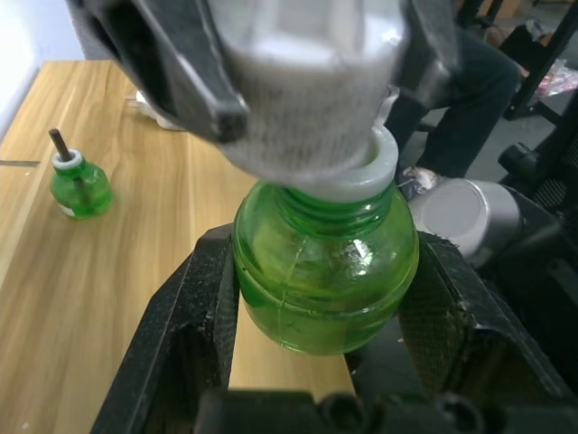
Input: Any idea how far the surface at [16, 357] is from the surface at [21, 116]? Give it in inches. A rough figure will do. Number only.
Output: 11
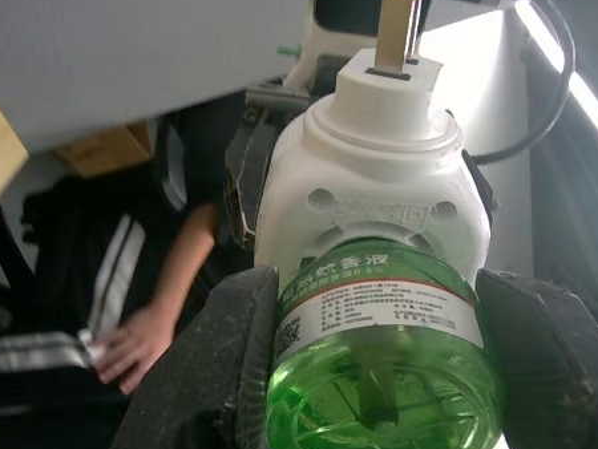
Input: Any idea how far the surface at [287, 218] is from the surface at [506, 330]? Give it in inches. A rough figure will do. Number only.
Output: 2
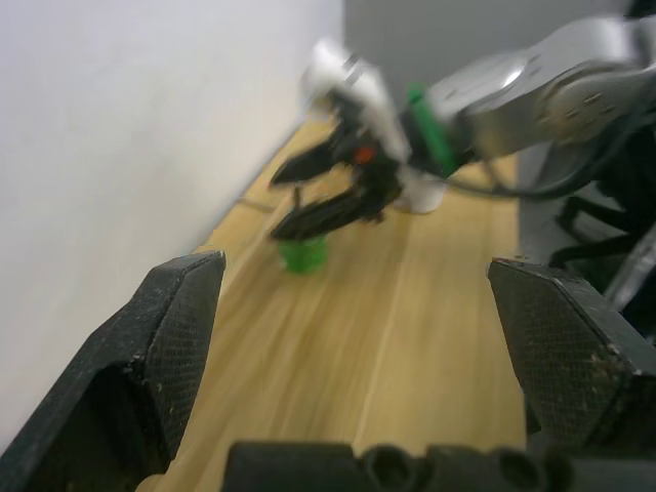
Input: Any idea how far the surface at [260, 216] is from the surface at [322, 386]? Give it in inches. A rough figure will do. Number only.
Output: 8
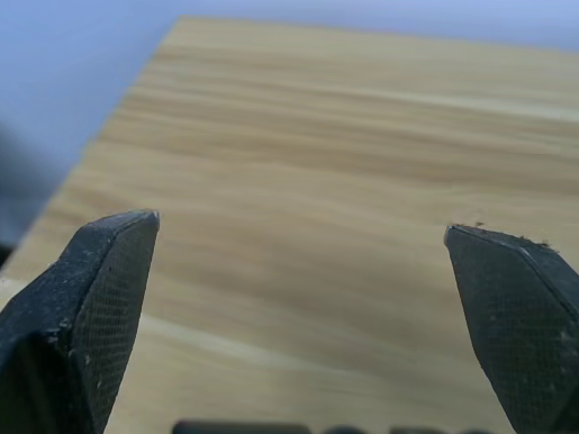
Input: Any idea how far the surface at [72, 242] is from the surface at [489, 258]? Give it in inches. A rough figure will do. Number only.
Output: 3
